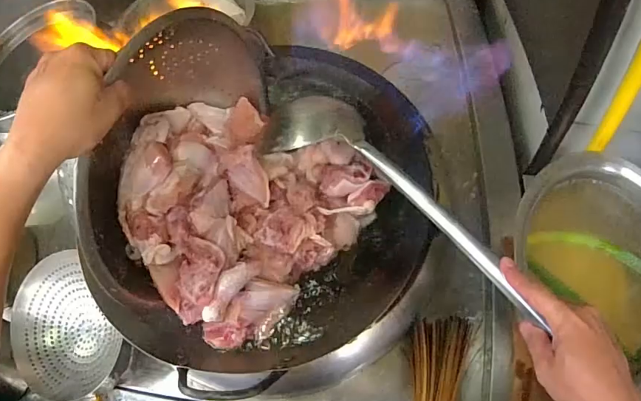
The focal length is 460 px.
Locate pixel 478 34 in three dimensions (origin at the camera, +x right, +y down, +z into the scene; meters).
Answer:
(0.339, -0.342, 0.861)

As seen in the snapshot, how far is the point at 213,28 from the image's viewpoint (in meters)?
0.484

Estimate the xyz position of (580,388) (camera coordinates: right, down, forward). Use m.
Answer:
(0.220, 0.138, 0.303)

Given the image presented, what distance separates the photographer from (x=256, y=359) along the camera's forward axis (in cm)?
47.6

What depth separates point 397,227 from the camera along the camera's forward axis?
1.773 ft

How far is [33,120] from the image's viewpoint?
10.28 inches

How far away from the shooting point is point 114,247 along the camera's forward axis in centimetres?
51.6

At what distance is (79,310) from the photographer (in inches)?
26.00

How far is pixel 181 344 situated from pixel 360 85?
1.398ft

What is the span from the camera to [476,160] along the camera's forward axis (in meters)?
0.745

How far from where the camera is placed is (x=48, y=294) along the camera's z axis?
25.38 inches

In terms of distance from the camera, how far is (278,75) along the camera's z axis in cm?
66.0

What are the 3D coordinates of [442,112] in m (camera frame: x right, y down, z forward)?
(0.220, -0.157, 0.778)

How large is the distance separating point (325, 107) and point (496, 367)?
0.409 meters
